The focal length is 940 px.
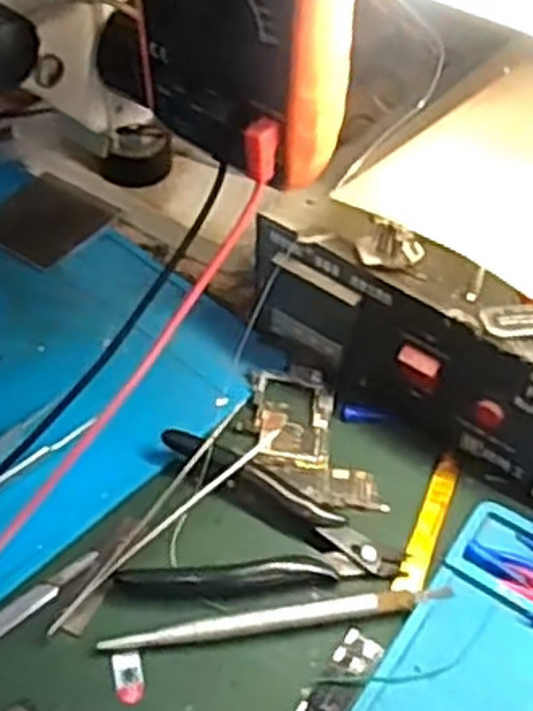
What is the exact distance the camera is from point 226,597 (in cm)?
40.3

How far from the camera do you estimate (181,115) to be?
384 mm

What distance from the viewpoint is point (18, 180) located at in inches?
22.70

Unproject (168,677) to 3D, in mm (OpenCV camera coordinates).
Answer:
(-39, 126, 382)

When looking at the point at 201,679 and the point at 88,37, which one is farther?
the point at 88,37

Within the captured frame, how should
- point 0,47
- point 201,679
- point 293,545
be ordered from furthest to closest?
point 293,545 → point 201,679 → point 0,47

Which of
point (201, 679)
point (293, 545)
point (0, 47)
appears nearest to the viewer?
point (0, 47)

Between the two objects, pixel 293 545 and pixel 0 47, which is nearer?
pixel 0 47

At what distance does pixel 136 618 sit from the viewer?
394mm

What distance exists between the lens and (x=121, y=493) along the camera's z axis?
17.07 inches

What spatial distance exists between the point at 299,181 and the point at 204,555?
0.544 feet

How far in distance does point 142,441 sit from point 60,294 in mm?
113

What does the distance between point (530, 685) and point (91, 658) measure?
0.172 meters

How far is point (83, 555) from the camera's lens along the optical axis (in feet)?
1.354

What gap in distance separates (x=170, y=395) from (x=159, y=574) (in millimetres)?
96

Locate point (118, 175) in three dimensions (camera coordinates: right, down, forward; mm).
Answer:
(-88, -108, 554)

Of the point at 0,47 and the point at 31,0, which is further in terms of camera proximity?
the point at 31,0

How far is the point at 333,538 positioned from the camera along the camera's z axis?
0.420 meters

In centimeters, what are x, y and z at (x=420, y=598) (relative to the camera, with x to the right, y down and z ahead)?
(6.4, 10.0, 40.5)

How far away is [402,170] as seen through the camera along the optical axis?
1.427 ft

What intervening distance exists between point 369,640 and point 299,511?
0.207ft

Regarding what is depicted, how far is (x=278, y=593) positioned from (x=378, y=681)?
0.173ft

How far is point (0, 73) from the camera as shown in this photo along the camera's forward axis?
346mm
